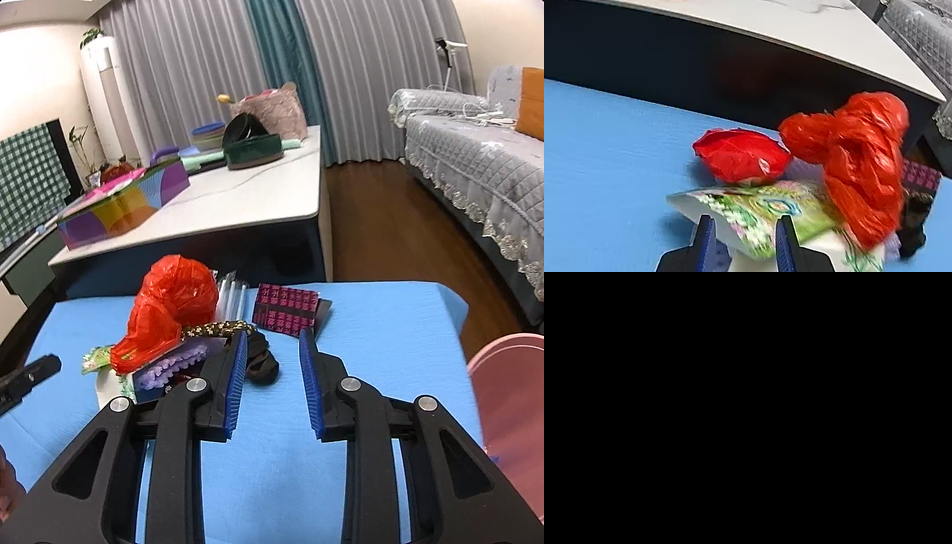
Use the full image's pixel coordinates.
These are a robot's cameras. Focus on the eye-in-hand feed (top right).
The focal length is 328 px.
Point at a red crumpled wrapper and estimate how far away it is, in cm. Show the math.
Position in the image: (740, 155)
Edges: (697, 156), (792, 156)
Apparent size = 792 - 697 = 95 px
Real size: about 7.4 cm
Distance from the camera = focal length * real size / apparent size = 328 * 7.4 / 95 = 25.5 cm
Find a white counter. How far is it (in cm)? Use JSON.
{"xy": [746, 4], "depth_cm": 34.9}
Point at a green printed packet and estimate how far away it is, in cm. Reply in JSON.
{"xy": [762, 211], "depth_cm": 17.5}
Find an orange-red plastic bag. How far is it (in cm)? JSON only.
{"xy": [858, 152], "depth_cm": 19.6}
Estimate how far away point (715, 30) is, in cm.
27.6
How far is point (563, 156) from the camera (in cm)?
23.5
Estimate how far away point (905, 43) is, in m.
1.24
